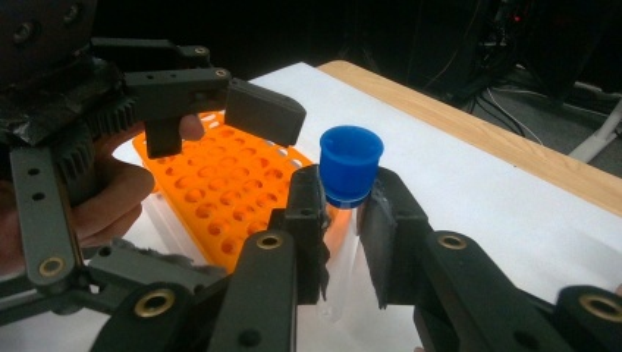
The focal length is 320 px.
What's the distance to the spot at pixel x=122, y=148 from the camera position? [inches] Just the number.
16.1

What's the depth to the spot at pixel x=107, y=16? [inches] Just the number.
32.5

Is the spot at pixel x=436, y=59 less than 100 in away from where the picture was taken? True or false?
True

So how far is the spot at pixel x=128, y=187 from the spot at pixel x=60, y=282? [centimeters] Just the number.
8.9

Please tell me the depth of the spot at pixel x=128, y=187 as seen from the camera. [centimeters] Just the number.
16.0

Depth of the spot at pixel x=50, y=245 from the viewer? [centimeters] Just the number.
8.4

